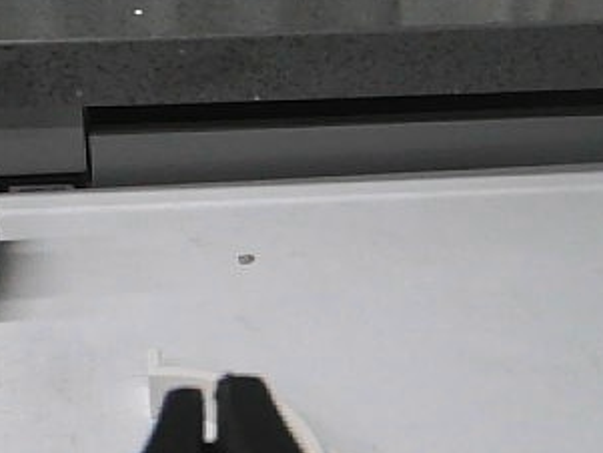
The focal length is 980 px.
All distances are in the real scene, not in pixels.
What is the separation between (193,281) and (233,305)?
29 millimetres

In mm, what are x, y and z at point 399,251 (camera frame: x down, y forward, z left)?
(13, 532, -52)

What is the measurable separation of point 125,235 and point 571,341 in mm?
234

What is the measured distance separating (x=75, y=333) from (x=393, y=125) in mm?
248

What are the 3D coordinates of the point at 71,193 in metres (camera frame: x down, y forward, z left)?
(-0.020, 0.579, 0.138)

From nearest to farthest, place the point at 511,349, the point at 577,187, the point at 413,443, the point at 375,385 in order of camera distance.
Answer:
the point at 413,443, the point at 375,385, the point at 511,349, the point at 577,187

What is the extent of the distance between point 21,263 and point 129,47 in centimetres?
13.1

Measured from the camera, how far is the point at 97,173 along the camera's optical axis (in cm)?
59.1

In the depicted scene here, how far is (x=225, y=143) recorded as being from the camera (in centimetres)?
59.4

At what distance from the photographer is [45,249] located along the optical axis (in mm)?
520

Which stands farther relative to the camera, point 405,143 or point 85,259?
point 405,143

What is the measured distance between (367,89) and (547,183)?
129 millimetres

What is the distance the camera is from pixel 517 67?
1.872 ft

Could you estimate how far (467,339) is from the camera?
464mm

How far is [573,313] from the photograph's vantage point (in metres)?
0.49

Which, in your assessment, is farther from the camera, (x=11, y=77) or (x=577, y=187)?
(x=577, y=187)

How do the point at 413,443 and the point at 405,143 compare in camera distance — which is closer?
the point at 413,443

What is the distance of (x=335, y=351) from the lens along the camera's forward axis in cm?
45.2

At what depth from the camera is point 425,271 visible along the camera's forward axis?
516mm

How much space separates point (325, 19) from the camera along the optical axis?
56.6cm

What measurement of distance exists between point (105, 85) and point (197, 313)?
0.15 meters

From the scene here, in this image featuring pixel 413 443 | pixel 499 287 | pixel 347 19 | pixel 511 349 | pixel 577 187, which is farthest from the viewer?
pixel 577 187

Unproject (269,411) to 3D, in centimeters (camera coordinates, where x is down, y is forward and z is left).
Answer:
(1.9, 10.4, 0.3)
